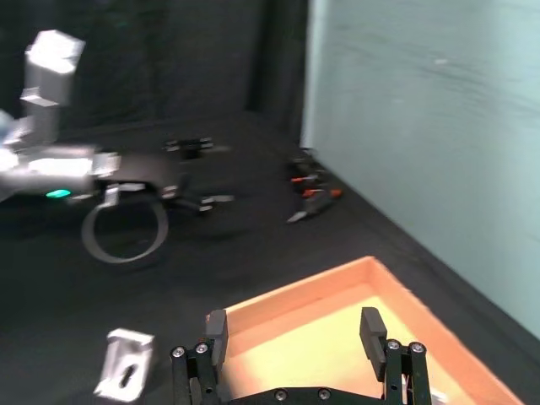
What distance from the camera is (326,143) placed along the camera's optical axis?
1.101 meters

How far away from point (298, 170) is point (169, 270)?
26.6 centimetres

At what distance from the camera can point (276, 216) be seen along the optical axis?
1.661 feet

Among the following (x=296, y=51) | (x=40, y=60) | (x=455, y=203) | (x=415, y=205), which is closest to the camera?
(x=40, y=60)

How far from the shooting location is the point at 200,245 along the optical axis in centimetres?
44.3

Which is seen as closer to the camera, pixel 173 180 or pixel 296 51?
pixel 173 180

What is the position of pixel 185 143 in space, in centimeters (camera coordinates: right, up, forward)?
(-10.3, 7.4, 40.8)

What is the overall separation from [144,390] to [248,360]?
3.74 inches

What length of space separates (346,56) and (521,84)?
1.553 ft

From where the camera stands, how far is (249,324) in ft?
1.121

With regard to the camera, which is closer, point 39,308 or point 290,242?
point 39,308

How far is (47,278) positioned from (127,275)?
0.089 m

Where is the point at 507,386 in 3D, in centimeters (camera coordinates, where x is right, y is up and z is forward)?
(22.9, -17.6, 31.7)

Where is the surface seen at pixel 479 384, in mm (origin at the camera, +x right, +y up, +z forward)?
(189, -163, 295)

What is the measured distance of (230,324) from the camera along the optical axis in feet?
1.071

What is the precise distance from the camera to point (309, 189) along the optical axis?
52.9 centimetres

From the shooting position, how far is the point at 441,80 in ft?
2.240

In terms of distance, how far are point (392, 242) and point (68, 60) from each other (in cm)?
43.3

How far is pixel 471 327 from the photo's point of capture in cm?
36.7

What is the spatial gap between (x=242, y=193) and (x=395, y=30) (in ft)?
1.807

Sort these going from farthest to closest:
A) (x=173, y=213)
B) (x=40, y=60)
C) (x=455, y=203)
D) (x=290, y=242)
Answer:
1. (x=455, y=203)
2. (x=173, y=213)
3. (x=290, y=242)
4. (x=40, y=60)

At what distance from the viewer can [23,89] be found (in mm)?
713

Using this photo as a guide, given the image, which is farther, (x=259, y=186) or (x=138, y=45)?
(x=138, y=45)
